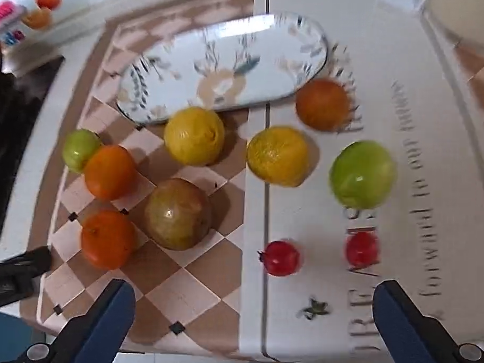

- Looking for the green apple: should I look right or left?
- Right.
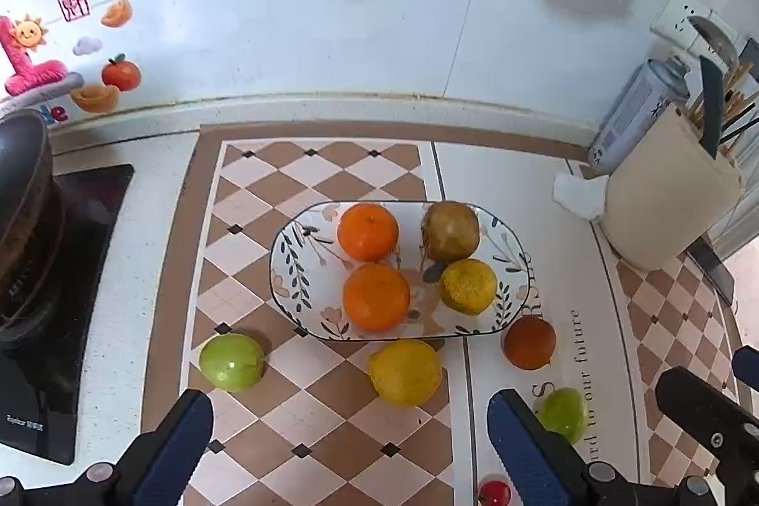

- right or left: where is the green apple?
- Left.
